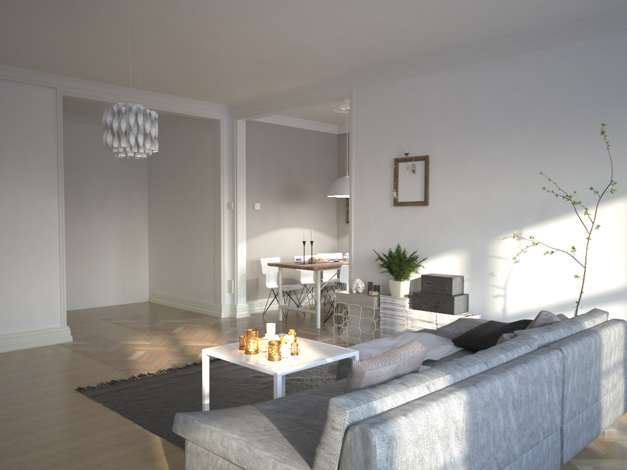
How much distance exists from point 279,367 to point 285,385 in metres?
1.37

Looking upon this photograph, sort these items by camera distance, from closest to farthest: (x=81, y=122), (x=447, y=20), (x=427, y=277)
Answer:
(x=447, y=20)
(x=427, y=277)
(x=81, y=122)

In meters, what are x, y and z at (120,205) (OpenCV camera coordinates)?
(-2.93, -0.58, 8.24)

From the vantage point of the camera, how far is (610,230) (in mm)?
3980

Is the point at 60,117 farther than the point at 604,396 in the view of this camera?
Yes

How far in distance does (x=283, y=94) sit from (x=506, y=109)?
272cm

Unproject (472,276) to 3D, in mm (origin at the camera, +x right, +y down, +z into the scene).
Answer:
(1399, 288, 4779)

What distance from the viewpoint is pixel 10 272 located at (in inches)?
213

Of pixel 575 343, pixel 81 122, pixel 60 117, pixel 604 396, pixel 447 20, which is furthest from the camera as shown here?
pixel 81 122

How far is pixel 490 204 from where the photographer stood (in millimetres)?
4635

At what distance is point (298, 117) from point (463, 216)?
12.4 feet

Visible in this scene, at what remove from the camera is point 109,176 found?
8.11 m

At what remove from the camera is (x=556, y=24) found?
13.4 feet

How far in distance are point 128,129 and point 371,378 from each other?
2.39m

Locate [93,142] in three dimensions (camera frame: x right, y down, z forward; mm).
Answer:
(-3203, -1479, 7922)

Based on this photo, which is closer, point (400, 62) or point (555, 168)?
point (555, 168)

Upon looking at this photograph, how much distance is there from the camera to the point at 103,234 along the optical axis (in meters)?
8.07

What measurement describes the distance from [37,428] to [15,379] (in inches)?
49.0

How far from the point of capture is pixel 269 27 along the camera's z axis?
164 inches

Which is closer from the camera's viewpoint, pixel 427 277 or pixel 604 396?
pixel 604 396

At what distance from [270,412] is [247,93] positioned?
466 cm

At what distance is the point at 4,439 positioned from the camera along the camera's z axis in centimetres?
324

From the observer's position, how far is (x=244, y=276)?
7.28 meters
